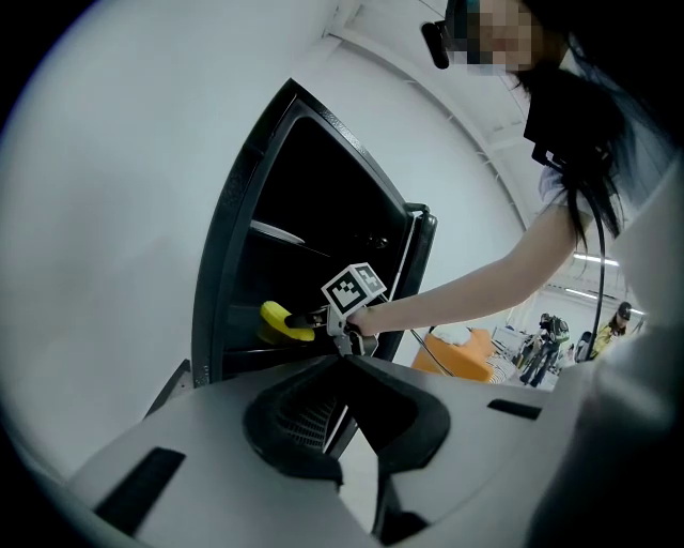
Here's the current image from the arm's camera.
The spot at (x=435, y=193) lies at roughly 118.2 centimeters from the camera.
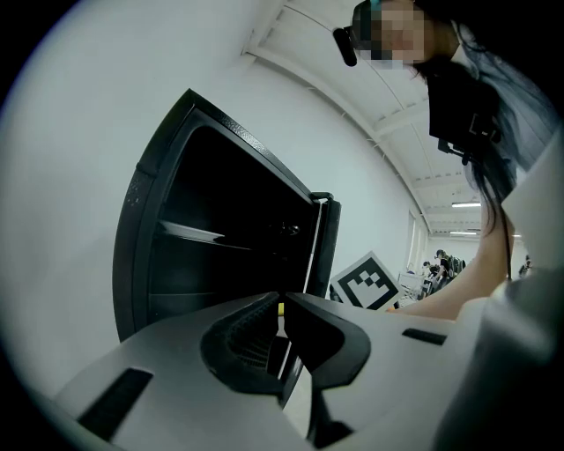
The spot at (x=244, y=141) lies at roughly 16.5 centimeters from the camera.
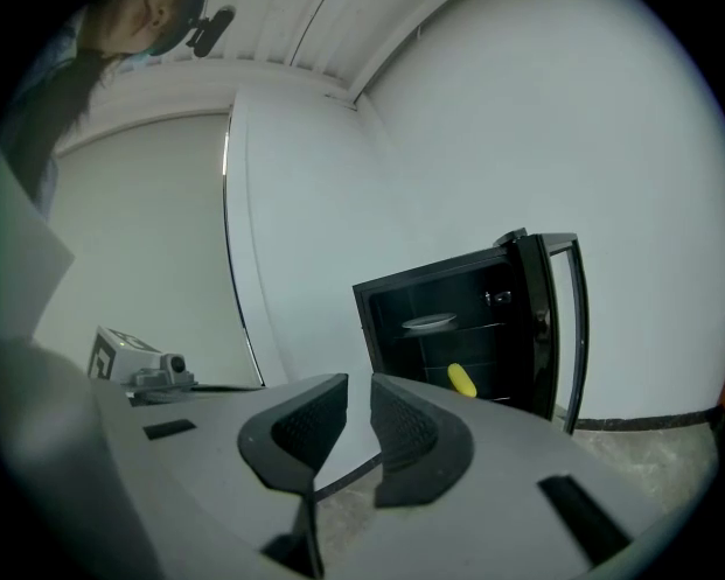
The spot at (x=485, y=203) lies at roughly 74.6 centimeters from the camera.
